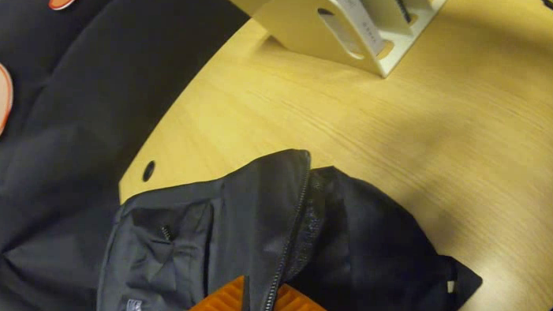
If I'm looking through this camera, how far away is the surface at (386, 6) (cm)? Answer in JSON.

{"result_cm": 24.3}

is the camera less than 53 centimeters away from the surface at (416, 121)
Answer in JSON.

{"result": true}

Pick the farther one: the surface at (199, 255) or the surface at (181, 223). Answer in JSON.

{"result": "surface at (181, 223)"}

